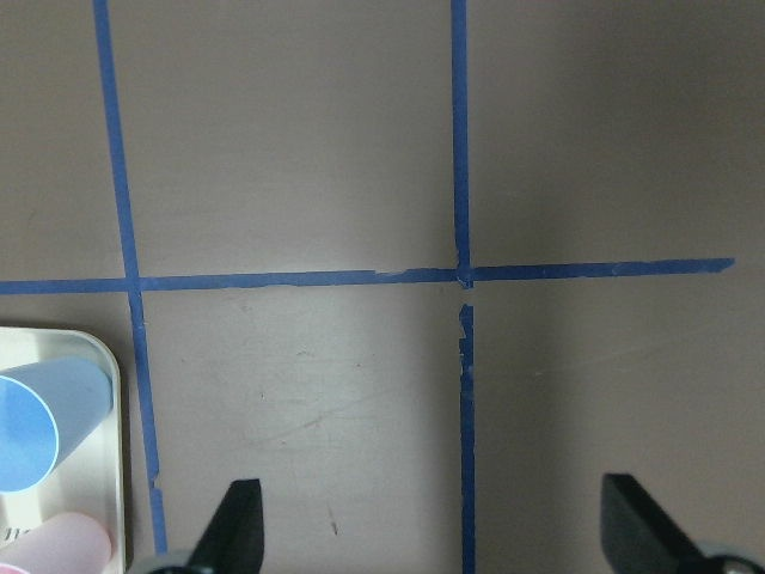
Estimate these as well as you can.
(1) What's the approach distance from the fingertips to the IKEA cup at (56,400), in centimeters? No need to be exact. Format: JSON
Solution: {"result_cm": 19}
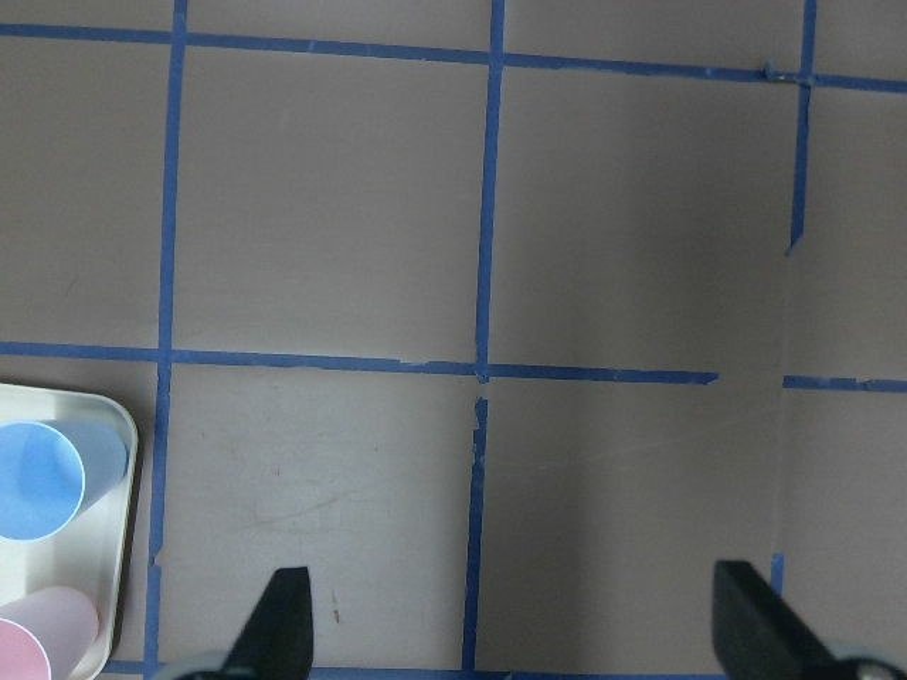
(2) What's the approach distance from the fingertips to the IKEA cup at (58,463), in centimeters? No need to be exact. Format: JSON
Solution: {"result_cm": 32}
